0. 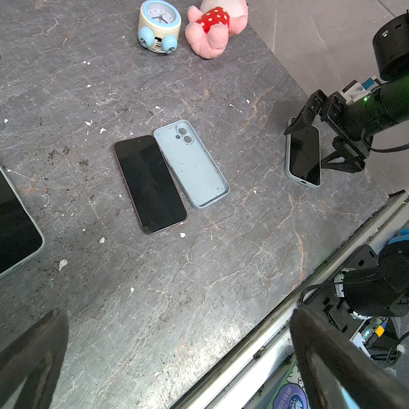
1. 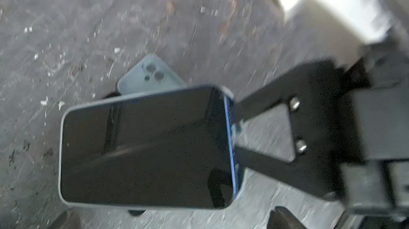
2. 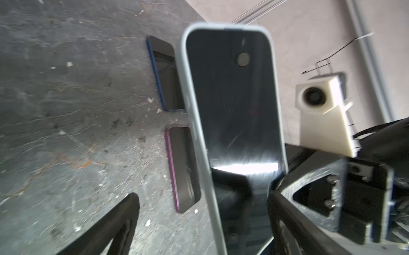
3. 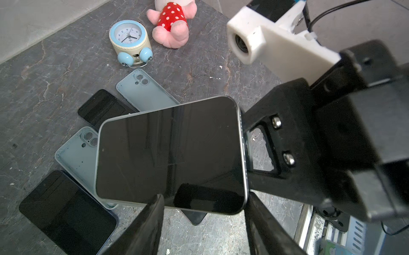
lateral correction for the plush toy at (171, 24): left
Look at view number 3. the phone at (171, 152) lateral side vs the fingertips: left
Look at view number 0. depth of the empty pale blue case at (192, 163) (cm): 39.4
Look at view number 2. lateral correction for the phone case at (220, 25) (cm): right 1.1
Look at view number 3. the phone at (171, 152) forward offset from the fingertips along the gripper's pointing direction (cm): 2.2
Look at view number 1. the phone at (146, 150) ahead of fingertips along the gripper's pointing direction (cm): 7.7
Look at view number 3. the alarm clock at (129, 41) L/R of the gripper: left
